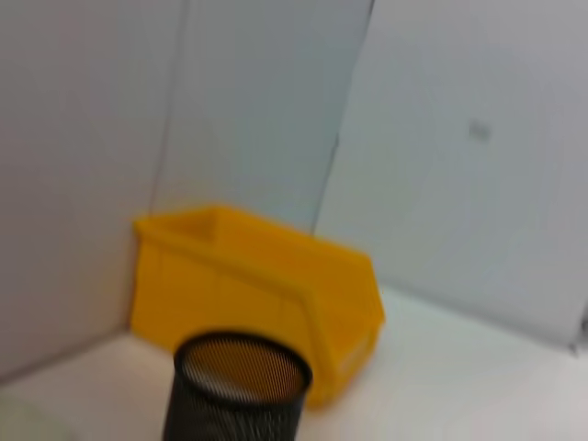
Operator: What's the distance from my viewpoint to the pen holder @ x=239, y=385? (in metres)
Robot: About 0.374 metres
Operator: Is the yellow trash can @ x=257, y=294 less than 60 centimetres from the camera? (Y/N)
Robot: Y
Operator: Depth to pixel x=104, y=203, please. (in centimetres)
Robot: About 46.2 centimetres
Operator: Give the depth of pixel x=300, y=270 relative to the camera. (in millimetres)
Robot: About 576 millimetres
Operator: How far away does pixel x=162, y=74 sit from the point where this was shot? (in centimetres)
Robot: About 47.4 centimetres
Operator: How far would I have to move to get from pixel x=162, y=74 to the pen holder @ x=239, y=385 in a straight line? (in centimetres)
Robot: About 26.4 centimetres
